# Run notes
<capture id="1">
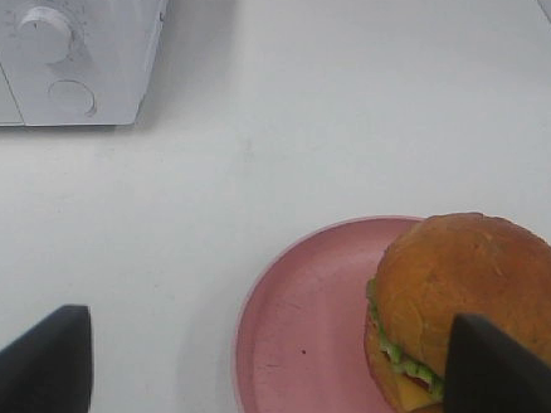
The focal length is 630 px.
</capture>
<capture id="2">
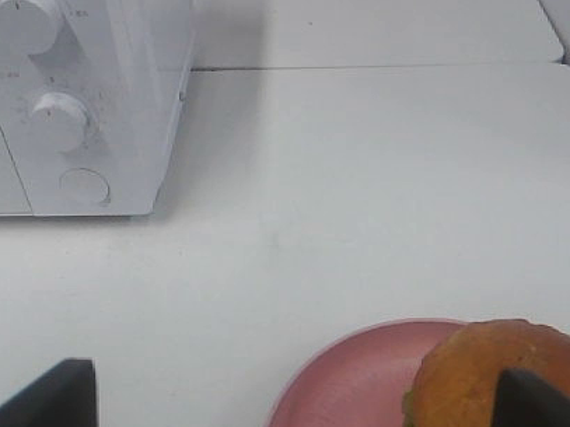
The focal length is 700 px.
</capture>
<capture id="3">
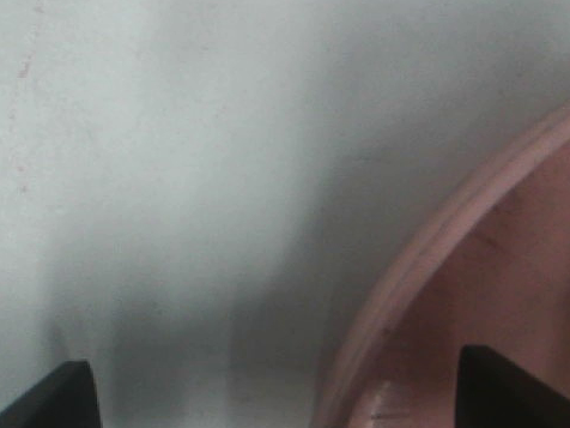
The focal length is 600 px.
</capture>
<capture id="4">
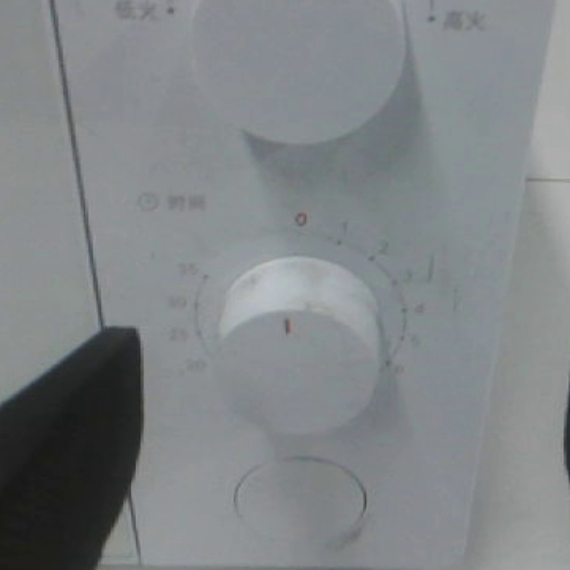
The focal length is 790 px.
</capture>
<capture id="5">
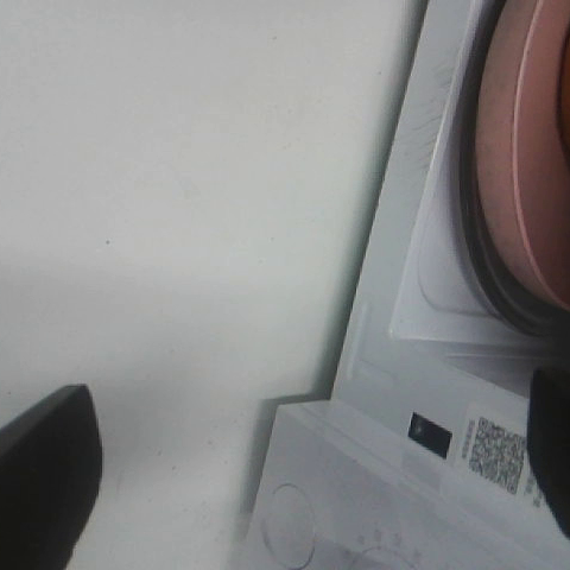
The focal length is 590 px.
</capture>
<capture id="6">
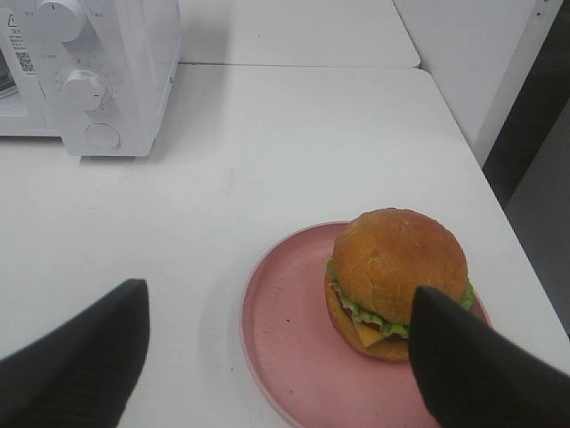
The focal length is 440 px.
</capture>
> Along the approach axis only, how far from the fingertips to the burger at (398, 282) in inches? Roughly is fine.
About 7 inches.
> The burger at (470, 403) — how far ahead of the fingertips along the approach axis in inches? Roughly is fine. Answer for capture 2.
About 5 inches.
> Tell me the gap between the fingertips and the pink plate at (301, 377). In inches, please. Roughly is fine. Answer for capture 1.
About 9 inches.
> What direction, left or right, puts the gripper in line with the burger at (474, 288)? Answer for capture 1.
Right.
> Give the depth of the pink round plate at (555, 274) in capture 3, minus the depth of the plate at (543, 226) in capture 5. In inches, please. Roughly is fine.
-8 inches.
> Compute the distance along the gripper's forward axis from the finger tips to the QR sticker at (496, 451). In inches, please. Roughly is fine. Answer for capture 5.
About 3 inches.
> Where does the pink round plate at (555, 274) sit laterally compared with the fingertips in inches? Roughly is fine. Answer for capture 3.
2 inches to the right.
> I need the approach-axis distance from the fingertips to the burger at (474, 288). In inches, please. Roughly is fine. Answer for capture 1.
About 5 inches.
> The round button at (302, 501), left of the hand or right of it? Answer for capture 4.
Left.
